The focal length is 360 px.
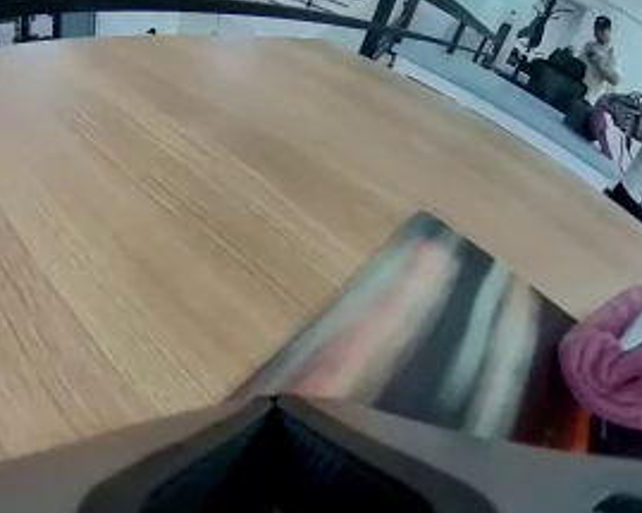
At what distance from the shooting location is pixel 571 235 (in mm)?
341

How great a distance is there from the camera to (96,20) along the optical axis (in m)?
4.629

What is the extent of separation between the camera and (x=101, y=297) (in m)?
0.119

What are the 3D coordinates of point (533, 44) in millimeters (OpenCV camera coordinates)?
(1907, -1772, 2639)

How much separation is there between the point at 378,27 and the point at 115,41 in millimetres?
1031

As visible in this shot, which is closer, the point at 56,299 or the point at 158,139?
the point at 56,299

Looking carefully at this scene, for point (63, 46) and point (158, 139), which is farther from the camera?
point (63, 46)

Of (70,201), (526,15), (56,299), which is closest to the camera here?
(56,299)

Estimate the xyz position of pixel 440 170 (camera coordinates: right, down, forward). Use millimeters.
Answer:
(114, -79, 330)

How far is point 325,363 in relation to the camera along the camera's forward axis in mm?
139

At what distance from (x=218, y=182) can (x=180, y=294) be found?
0.083 m

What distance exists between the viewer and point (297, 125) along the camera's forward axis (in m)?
0.291

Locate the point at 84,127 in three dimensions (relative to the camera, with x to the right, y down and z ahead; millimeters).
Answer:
(-146, -79, 184)

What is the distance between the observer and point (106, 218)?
145 mm

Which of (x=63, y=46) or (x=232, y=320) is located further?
(x=63, y=46)

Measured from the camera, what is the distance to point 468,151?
414mm

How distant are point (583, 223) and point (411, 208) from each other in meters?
0.281

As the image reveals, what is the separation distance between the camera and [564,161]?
0.933 metres

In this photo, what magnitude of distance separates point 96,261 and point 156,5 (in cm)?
52.3

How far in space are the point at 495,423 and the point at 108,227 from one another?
0.624 ft

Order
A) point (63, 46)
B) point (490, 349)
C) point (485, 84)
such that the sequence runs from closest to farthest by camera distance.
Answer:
point (490, 349), point (63, 46), point (485, 84)

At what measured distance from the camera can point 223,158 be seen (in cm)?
21.3

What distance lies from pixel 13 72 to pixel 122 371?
0.272 meters
